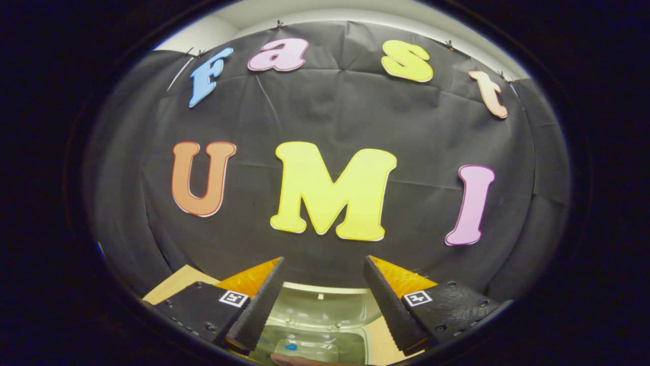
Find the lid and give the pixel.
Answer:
[325,311]

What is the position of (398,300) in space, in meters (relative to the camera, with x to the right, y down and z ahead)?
(0.041, 0.073, 0.064)

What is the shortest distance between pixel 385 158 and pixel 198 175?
24.76 inches

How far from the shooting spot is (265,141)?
1.496ft

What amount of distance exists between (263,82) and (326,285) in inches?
33.78

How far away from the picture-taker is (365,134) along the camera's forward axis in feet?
1.413

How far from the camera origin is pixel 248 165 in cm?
46.2

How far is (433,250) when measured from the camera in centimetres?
41.4

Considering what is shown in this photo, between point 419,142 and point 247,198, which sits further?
point 247,198

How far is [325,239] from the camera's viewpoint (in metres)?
0.480

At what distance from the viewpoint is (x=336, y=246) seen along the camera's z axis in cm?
47.9

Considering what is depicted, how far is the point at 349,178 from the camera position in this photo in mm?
454

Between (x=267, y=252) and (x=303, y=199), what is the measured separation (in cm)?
25.2

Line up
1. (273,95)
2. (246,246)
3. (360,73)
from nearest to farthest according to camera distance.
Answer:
(360,73)
(273,95)
(246,246)

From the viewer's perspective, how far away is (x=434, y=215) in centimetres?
40.9

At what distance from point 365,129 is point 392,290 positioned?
0.445m

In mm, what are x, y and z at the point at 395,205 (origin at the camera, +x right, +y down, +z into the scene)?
(202, 58, 441)

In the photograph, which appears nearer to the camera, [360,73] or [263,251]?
[360,73]
